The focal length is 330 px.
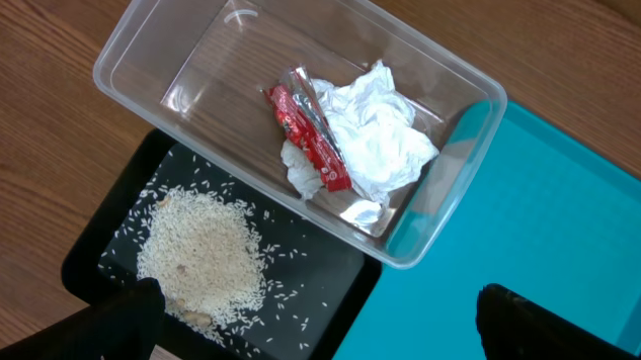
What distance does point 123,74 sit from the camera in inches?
11.36

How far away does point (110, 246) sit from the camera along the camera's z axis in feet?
1.15

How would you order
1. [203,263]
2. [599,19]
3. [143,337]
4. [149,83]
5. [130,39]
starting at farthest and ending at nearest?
[599,19] > [203,263] > [149,83] > [130,39] > [143,337]

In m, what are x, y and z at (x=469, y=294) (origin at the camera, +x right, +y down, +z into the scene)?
(0.168, 0.130, 0.368)

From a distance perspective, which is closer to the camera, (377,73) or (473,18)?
(377,73)

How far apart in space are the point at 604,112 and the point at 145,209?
549 millimetres

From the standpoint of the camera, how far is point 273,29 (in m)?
0.38

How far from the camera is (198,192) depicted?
1.176 ft

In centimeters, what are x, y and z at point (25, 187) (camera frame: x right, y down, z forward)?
(-31.8, 0.8, 35.3)

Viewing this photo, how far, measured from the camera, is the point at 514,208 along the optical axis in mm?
378

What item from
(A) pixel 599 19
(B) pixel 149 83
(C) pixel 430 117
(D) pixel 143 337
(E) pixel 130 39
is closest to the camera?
(D) pixel 143 337

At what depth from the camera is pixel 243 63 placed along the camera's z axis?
376 mm

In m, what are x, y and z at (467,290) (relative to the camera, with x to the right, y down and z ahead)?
(0.166, 0.125, 0.368)

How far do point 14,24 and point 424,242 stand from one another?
0.49 metres

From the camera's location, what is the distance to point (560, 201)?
38.1 centimetres

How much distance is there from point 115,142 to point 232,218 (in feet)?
0.51

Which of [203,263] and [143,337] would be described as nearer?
[143,337]

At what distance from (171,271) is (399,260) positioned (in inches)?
9.42

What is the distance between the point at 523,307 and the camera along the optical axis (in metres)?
0.08

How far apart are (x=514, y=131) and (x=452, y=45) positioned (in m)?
0.13

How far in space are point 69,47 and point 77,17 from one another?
0.114ft

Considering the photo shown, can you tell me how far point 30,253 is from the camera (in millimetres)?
349
